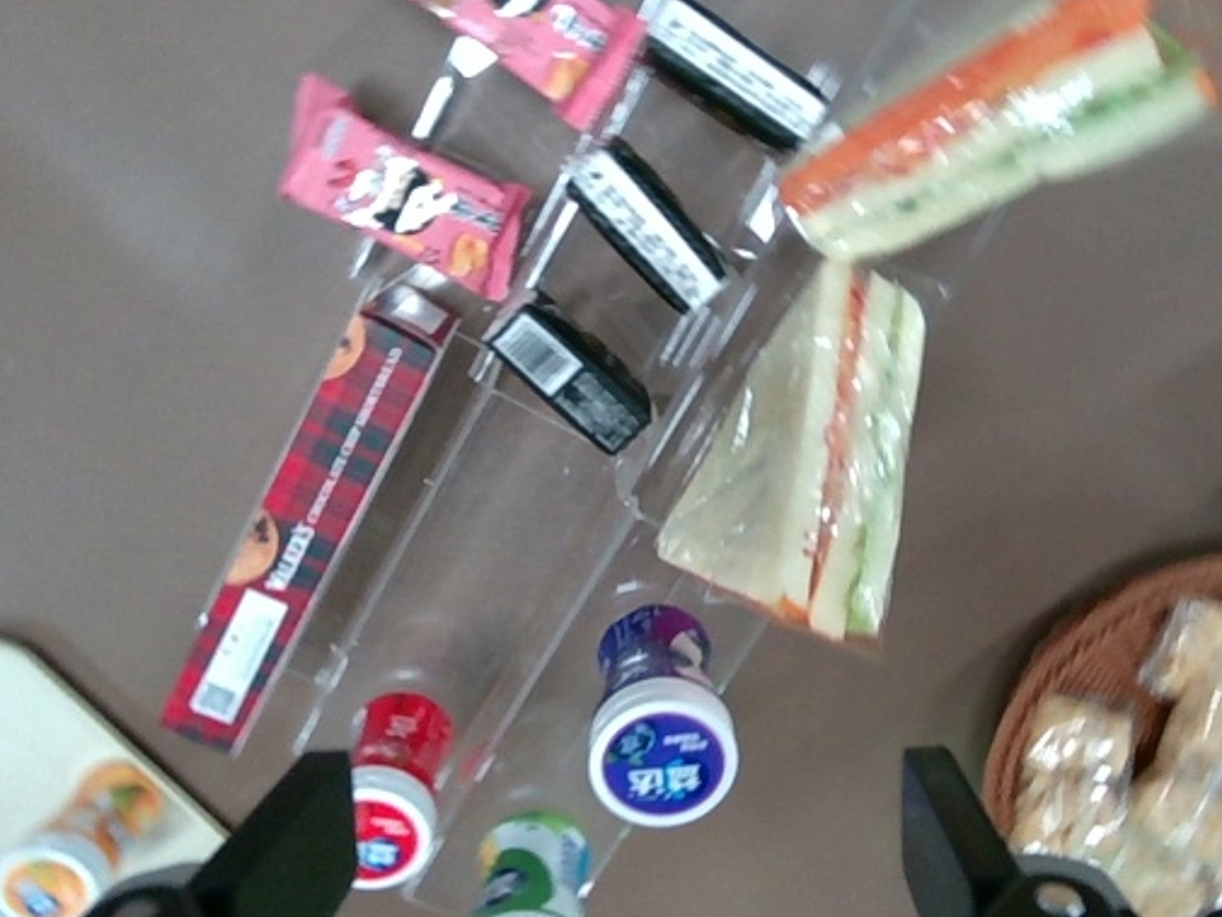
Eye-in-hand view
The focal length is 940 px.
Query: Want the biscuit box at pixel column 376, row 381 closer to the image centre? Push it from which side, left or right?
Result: Left
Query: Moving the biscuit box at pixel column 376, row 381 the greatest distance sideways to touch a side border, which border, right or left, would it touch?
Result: Right
